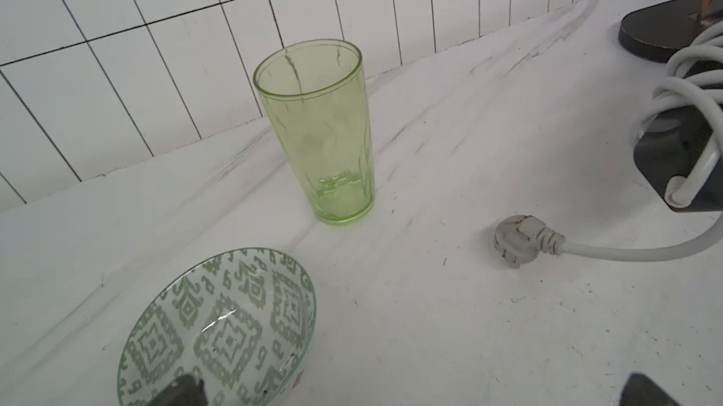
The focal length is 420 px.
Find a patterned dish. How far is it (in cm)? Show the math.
Position in the image: (224, 326)
Edge pixels: (139, 317), (303, 362)
Size in the image = √((303 − 139)² + (362 − 317)²) = 170 px
True size ≈ 10.6 cm
Depth = focal length × true size / size in the image = 420 × 10.6 / 170 = 26.2 cm
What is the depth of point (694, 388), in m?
0.253
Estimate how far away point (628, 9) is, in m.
0.615
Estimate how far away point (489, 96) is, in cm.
49.2
